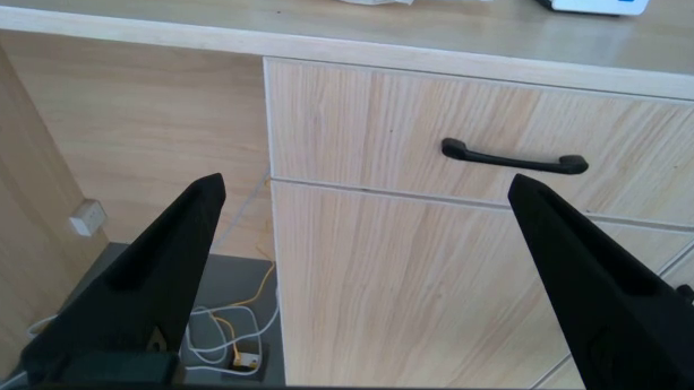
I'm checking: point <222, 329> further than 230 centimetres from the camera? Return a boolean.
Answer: false
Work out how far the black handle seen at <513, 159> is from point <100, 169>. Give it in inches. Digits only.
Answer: 45.6
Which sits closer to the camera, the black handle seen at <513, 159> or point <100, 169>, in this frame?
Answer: black handle seen at <513, 159>
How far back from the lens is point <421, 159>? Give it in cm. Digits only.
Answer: 35.1
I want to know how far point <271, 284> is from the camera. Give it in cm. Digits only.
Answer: 123.2
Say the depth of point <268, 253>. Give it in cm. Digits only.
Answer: 128.2
